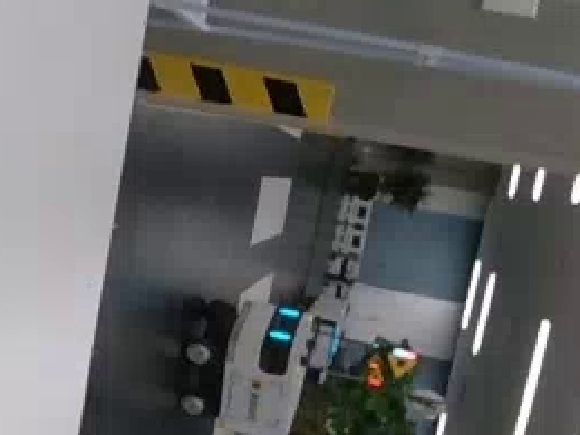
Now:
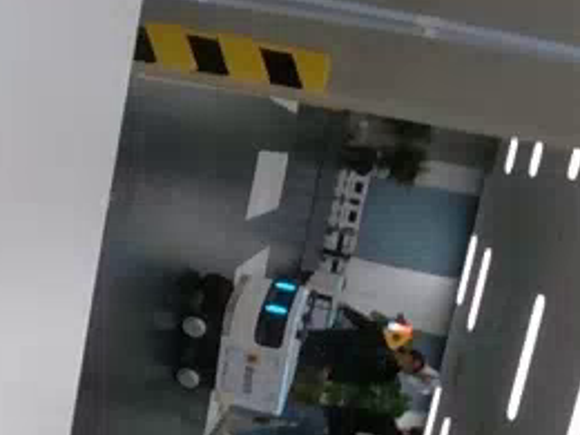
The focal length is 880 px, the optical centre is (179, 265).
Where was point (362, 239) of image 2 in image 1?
[366, 265]
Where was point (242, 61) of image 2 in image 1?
[245, 90]
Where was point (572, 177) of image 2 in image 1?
[575, 202]
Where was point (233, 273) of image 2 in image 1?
[236, 299]
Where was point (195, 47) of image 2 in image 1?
[198, 76]
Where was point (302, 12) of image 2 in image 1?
[304, 41]
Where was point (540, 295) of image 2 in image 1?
[545, 320]
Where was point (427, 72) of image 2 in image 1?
[429, 100]
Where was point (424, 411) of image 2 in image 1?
out of view
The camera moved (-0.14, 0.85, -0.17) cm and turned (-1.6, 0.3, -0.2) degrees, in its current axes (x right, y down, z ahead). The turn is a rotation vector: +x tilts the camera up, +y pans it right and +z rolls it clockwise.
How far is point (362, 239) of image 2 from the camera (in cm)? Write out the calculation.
Same point in image 1: (366, 265)
Lens distortion: small
Without the rotation = (366, 265) rotated by (1.6, -0.3, 0.2) degrees = (361, 241)
Disparity in y = 241 - 239 = 2 px, too small to triangulate
Depth by eye: about 1162.0 cm
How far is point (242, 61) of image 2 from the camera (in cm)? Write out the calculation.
Same point in image 1: (245, 90)
Lens distortion: small
Without the rotation = (245, 90) rotated by (1.6, -0.3, 0.2) degrees = (241, 65)
Disparity in y = 65 - 61 = 4 px, too small to triangulate
Depth by eye: about 217.6 cm
